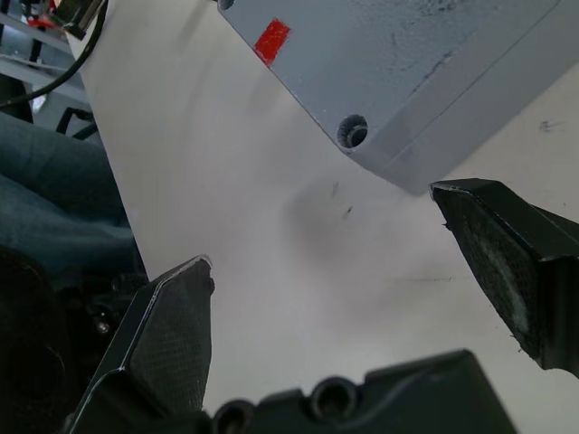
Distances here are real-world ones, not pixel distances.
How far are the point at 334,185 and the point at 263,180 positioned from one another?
0.034m

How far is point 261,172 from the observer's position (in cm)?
16.3

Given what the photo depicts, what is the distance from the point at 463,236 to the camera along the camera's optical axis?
0.088m

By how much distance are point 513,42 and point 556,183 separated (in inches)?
1.99

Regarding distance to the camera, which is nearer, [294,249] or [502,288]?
[502,288]

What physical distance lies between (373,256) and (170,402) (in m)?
0.086

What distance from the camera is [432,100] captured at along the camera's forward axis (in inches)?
3.36

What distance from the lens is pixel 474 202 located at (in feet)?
0.257

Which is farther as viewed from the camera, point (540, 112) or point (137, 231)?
point (137, 231)

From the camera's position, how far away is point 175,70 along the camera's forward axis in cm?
21.3

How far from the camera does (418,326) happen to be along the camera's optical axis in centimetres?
11.8

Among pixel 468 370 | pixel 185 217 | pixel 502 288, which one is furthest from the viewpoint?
pixel 185 217

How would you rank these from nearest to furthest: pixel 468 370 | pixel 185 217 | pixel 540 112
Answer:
pixel 468 370 < pixel 540 112 < pixel 185 217

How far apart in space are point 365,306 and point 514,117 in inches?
3.24

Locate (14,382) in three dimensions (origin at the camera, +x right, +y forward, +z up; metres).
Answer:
(-0.127, 0.159, -0.077)

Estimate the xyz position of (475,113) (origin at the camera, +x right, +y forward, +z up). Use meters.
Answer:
(0.053, 0.101, 0.029)

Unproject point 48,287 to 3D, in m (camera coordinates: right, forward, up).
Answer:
(-0.133, 0.191, -0.040)

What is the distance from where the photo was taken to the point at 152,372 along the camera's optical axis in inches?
2.65

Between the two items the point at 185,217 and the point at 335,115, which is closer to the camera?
the point at 335,115

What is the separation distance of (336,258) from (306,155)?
1.90 inches

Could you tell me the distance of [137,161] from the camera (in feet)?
0.676

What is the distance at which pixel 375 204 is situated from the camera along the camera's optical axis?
136 mm

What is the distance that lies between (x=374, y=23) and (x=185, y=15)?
18.1 centimetres
